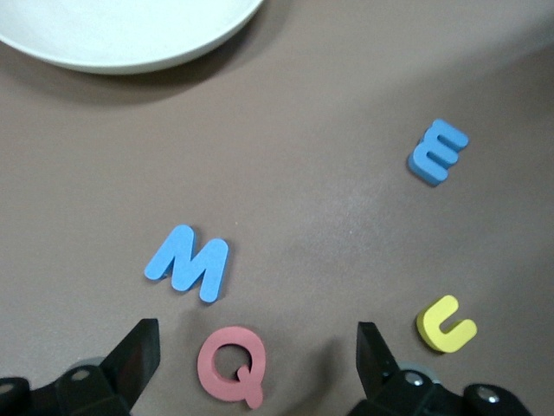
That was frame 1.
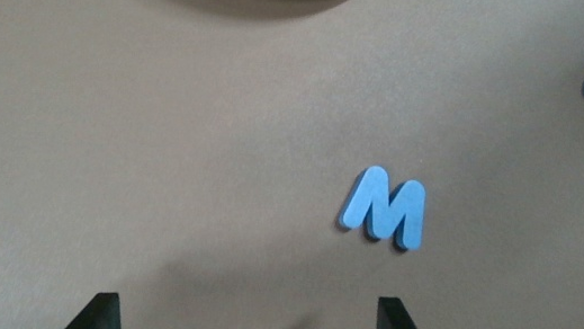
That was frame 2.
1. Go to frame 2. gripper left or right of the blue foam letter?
Left
